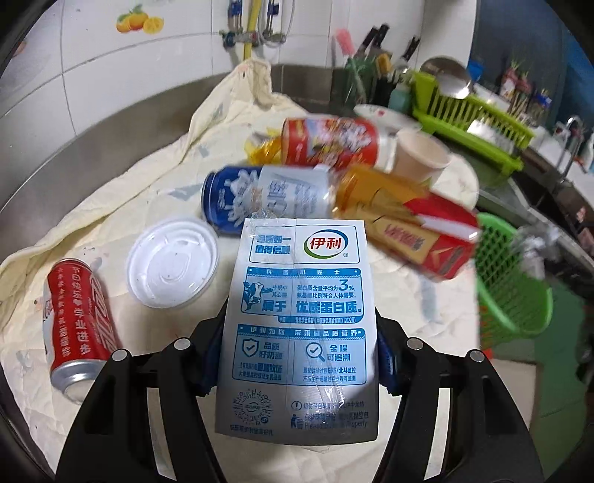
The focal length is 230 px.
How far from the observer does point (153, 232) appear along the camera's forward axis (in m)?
0.20

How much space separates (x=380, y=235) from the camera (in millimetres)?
205

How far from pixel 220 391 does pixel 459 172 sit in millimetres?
494

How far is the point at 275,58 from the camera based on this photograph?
0.56 m

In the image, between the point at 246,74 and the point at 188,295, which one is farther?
the point at 246,74

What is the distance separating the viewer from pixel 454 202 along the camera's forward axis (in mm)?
178

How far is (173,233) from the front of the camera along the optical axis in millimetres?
204

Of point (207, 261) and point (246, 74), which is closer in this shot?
point (207, 261)

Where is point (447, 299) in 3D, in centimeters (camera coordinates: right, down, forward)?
(14.5, 5.8, 18.5)

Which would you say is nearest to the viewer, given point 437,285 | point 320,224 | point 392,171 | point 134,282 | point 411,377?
point 411,377

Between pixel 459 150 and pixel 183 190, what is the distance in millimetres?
693

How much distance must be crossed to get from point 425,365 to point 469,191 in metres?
0.43

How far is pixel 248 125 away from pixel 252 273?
423mm

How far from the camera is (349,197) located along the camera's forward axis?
0.20 m

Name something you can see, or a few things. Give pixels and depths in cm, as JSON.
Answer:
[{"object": "flat white-and-blue printed milk pouch", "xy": [299, 319], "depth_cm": 8.9}, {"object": "cream quilted cloth", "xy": [123, 207], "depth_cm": 24.0}]

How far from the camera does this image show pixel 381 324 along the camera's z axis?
89 mm

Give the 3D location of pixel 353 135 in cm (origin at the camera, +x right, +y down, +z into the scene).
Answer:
(6.1, -11.6, 23.2)

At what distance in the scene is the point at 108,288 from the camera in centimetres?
16.4
